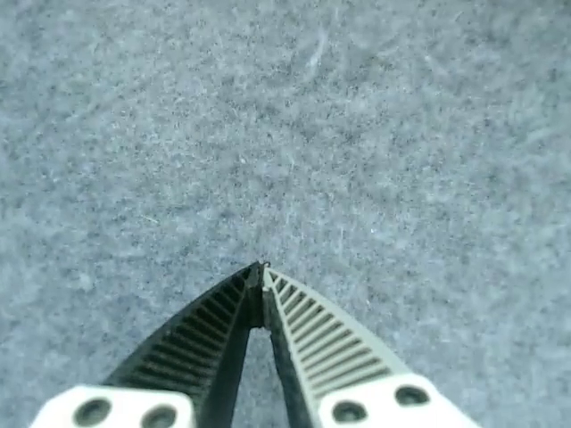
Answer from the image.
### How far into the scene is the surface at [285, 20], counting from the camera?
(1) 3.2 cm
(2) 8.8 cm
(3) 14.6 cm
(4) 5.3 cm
(3)

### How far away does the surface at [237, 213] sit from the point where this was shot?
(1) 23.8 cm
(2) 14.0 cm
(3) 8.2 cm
(2)

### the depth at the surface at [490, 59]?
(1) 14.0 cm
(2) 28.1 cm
(1)

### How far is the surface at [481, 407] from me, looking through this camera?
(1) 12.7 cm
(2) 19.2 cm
(1)

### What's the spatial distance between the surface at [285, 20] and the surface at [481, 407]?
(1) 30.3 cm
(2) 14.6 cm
(2)

